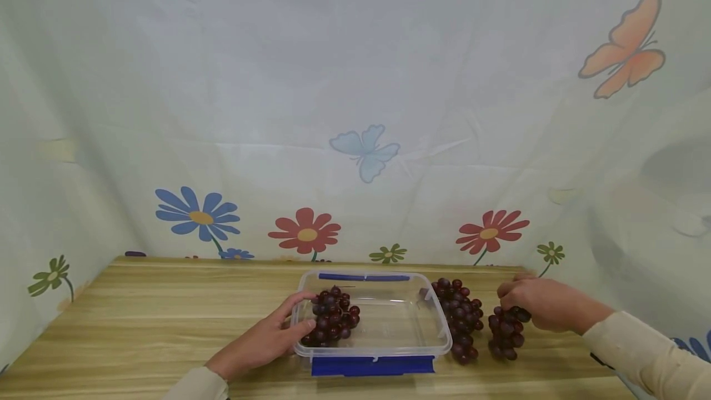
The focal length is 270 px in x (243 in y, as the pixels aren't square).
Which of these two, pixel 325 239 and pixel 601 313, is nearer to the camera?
pixel 601 313

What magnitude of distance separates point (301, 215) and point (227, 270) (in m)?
0.23

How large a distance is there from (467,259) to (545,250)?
0.20m

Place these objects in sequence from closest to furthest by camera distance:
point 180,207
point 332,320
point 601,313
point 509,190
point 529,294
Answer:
point 601,313
point 529,294
point 332,320
point 180,207
point 509,190

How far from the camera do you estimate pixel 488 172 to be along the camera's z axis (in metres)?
0.53

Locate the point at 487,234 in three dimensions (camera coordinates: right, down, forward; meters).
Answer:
(0.301, 0.087, 0.655)

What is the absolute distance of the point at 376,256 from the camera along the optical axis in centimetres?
67.8

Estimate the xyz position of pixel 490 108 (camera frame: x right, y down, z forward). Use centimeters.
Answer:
(20.9, -16.7, 44.3)

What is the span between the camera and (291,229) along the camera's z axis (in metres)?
0.57

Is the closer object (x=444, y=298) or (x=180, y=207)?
(x=180, y=207)

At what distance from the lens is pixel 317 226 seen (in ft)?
1.89

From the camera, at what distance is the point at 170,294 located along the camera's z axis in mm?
532

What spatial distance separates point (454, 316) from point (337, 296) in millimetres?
230

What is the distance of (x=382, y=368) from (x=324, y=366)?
8.6 cm

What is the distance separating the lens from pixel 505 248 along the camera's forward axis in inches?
27.61

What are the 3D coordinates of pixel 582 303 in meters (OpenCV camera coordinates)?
(0.303, 0.155, 0.374)

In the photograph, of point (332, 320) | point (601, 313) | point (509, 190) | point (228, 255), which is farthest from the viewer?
point (228, 255)

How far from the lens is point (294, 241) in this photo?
23.37 inches

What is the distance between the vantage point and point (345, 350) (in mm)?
401

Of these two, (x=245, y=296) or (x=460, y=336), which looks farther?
(x=245, y=296)

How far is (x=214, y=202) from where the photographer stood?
503mm

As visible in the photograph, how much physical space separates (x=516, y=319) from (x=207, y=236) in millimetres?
615

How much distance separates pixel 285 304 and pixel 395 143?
35.0 cm
